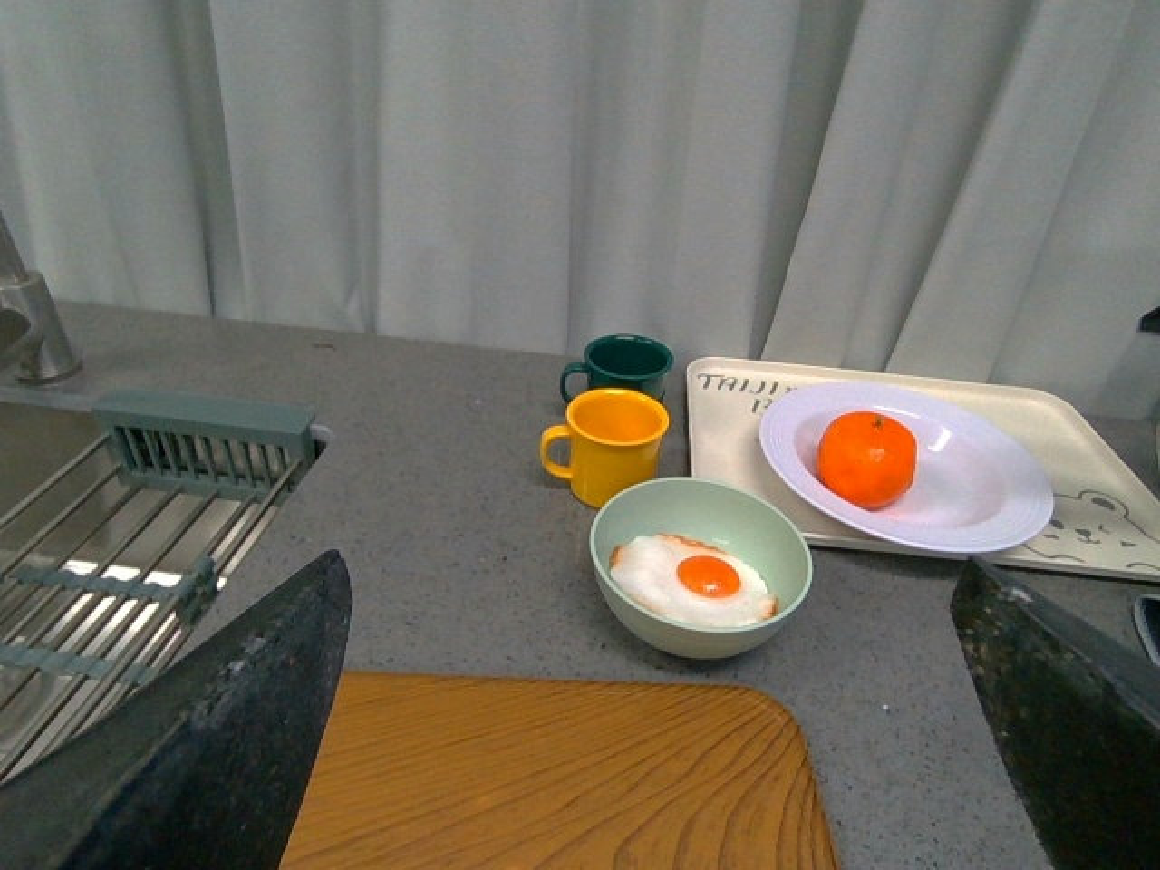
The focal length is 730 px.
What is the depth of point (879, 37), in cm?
55.2
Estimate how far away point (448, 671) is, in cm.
41.3
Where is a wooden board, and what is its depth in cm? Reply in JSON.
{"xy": [546, 782], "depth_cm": 34.8}
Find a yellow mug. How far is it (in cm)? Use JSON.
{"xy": [608, 441], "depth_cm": 51.0}
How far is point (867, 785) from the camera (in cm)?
36.9
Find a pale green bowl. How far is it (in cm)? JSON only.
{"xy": [725, 638], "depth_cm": 39.1}
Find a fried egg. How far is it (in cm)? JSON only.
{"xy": [698, 577], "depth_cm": 45.5}
